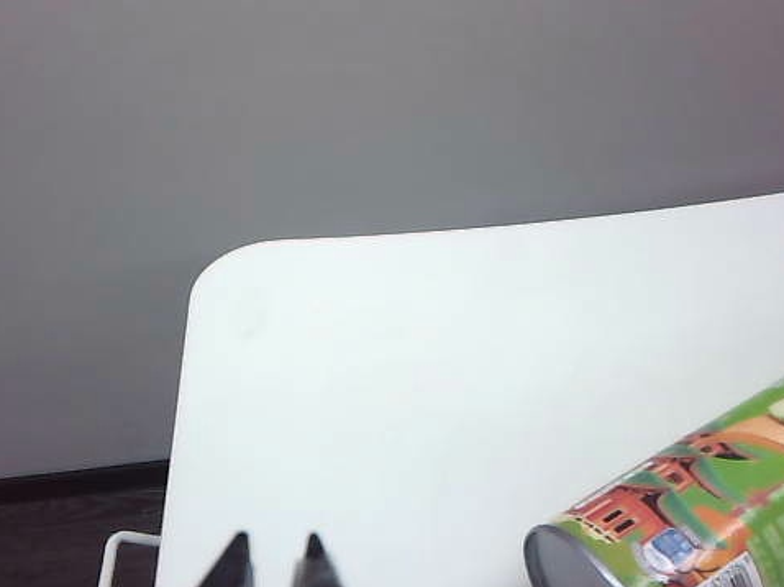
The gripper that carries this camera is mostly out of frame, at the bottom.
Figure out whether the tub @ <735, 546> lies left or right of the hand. right
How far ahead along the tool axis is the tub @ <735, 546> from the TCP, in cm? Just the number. 9.2
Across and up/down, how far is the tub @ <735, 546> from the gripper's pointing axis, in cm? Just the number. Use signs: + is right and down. (12.5, 10.4)
